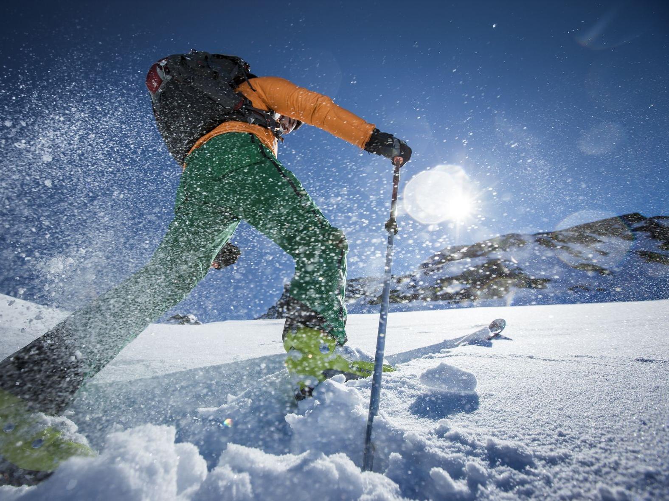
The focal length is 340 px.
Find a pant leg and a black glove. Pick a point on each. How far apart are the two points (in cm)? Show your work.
Pant leg: at (289, 230), depth ≈ 114.5 cm
Black glove: at (388, 146), depth ≈ 138.0 cm
Gap in the image plane ≈ 52.3 cm
Depth gap = 138.0 - 114.5 = 23.5 cm
Distance = sqrt(gap in the image plane^2 + depth gap^2) = sqrt(52.3^2 + 23.5^2) = 57.3 cm
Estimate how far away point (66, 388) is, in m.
0.925
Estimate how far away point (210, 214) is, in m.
1.184
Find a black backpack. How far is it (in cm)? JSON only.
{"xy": [200, 98], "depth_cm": 120.6}
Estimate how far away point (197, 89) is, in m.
1.192
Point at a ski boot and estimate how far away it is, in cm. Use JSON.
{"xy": [322, 360], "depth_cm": 104.9}
